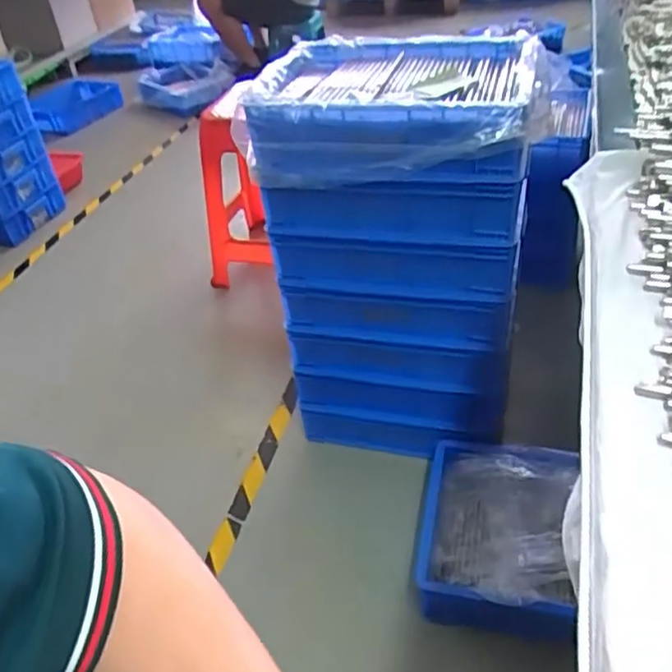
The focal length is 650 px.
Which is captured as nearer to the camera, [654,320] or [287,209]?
[654,320]

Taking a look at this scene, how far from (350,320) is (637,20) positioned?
600mm

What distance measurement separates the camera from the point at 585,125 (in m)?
1.381

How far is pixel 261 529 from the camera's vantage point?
120.3 cm

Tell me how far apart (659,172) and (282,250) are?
65.0 centimetres

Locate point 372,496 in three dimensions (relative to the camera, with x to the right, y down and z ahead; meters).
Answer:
(0.067, 0.296, 1.191)

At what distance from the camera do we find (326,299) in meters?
1.113

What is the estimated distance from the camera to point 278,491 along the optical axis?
127.2cm

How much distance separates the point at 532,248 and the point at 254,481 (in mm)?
747

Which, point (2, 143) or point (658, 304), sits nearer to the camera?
point (658, 304)

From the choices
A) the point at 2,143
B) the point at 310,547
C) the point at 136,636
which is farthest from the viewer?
the point at 2,143

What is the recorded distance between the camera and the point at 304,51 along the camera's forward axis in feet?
3.633

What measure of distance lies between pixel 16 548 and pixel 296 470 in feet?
3.520

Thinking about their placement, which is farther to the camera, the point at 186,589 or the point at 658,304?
the point at 658,304

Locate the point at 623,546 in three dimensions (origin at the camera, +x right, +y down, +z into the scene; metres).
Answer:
(0.142, 0.104, 0.319)

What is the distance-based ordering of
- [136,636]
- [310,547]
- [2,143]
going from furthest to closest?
[2,143], [310,547], [136,636]

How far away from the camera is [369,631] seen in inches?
40.91

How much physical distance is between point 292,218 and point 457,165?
0.298m

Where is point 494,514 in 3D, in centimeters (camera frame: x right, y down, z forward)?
(25.3, 28.6, 103.6)

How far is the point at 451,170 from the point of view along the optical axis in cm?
86.0

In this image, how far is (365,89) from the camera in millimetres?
975

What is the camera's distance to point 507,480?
1058 mm

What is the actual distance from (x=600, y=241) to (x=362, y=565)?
0.730 metres
